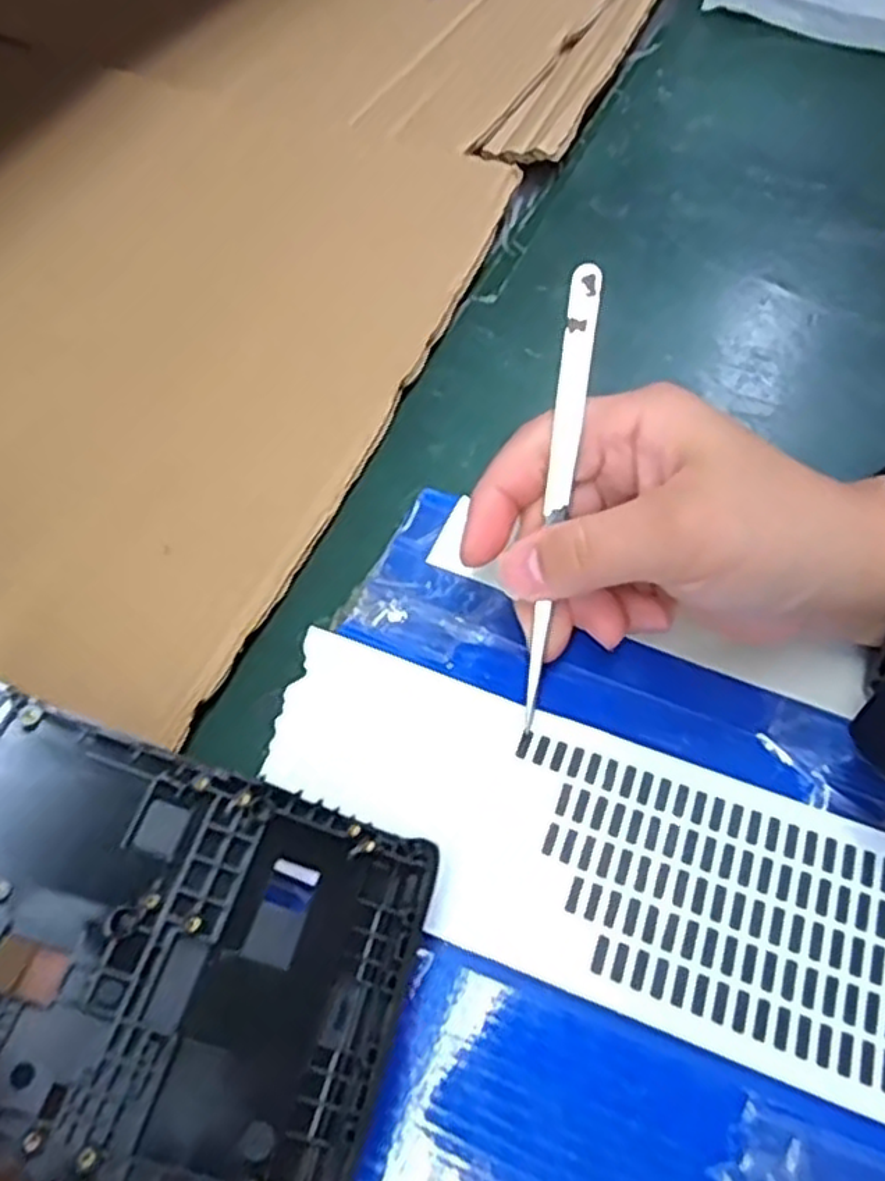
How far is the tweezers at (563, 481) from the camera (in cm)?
24.5
